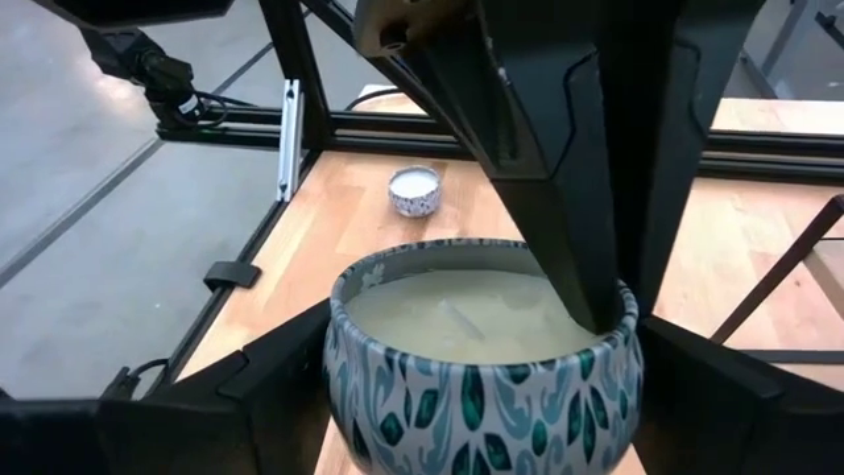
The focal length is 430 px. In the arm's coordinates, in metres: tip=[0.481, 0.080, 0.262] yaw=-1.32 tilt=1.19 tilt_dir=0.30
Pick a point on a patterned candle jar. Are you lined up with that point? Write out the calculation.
Patterned candle jar: pixel (435, 417)
Going straight down, the gripper lands at: (465, 312)
Gap right in the image ≈ -0.006 m
Gap up in the image ≈ -0.041 m
Image right, in the arm's axes = (cos(yaw), sin(yaw)) = (cos(-1.32), sin(-1.32)) = (0.248, -0.969)
Image up, in the arm's axes = (-sin(yaw), cos(yaw)) = (0.969, 0.248)
Move = gap right × image right + gap up × image up = -0.006 × (0.248, -0.969) + (-0.041) × (0.969, 0.248) = (-0.041, -0.004) m
New position = tip + move = (0.481, 0.080) + (-0.041, -0.004) = (0.440, 0.076) m
Length of the move = √((-0.041)² + (-0.004)²) = 0.041 m
Lined up (within 0.02 m)? 0.041 ≥ 0.02, so no
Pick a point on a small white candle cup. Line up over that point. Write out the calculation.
Small white candle cup: pixel (414, 182)
Going straight down, the gripper lands at: (465, 312)
Gap right in the image ≈ -0.045 m
Gap up in the image ≈ 0.340 m
Image right, in the arm's axes = (cos(yaw), sin(yaw)) = (cos(-1.32), sin(-1.32)) = (0.248, -0.969)
Image up, in the arm's axes = (-sin(yaw), cos(yaw)) = (0.969, 0.248)
Move = gap right × image right + gap up × image up = -0.045 × (0.248, -0.969) + 0.340 × (0.969, 0.248) = (0.318, 0.128) m
New position = tip + move = (0.481, 0.080) + (0.318, 0.128) = (0.799, 0.208) m
Length of the move = √(0.318² + 0.128²) = 0.343 m
Lined up before the move (within 0.02 m)? 0.343 ≥ 0.02, so no
